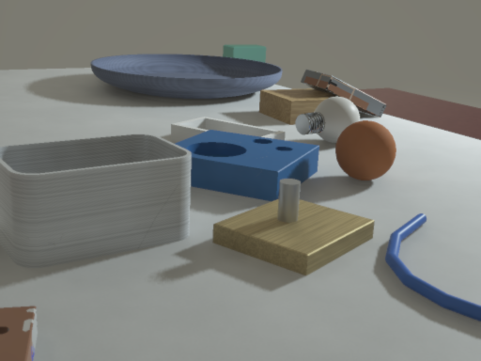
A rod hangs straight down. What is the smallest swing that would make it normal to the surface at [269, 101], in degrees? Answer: 90
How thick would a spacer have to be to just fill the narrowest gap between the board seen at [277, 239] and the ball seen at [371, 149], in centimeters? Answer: 7.4
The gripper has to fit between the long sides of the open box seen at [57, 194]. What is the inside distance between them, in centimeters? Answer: 5.1
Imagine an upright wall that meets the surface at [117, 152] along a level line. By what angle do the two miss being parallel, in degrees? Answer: 0
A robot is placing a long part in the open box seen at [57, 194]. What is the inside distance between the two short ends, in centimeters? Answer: 8.3
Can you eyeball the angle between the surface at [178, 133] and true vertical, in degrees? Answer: 0
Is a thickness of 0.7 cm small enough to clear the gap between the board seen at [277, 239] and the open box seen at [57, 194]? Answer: Yes.
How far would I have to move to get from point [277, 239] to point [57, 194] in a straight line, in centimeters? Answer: 10.1
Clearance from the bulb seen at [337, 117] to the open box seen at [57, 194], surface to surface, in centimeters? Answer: 18.3
